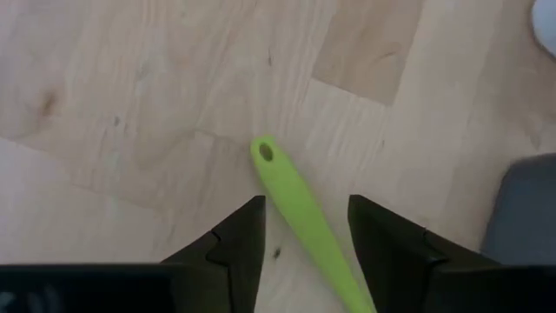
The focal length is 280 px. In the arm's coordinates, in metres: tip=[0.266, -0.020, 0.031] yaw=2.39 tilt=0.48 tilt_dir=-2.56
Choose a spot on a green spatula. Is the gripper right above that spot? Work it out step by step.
Green spatula: pixel (284, 183)
Going straight down, the gripper lands at: (291, 202)
Gap right in the image ≈ -0.004 m
Gap up in the image ≈ 0.010 m
Image right, in the arm's axes = (cos(yaw), sin(yaw)) = (cos(2.39), sin(2.39)) = (-0.731, 0.683)
Image up, in the arm's axes = (-sin(yaw), cos(yaw)) = (-0.683, -0.731)
Move = gap right × image right + gap up × image up = -0.004 × (-0.731, 0.683) + 0.010 × (-0.683, -0.731) = (-0.004, -0.010) m
New position = tip + move = (0.266, -0.020) + (-0.004, -0.010) = (0.262, -0.030) m
Distance to move = √((-0.004)² + (-0.010)²) = 0.011 m
Lined up (within 0.02 m)? 0.011 < 0.02, so yes
